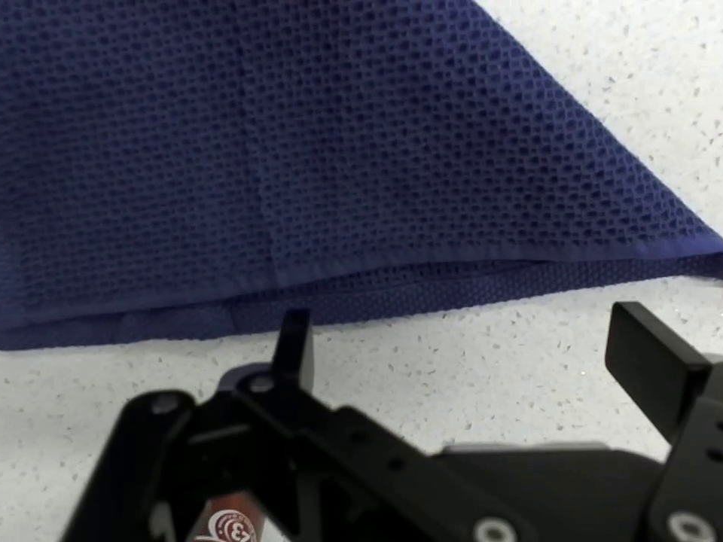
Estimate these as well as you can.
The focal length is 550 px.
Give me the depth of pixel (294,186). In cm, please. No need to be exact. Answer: 23
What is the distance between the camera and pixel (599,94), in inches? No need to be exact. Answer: 9
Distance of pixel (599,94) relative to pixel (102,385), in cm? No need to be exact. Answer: 26
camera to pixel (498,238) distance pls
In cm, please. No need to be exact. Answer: 23
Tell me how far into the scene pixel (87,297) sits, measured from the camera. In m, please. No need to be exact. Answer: 0.24
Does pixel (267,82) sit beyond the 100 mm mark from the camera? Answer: Yep.
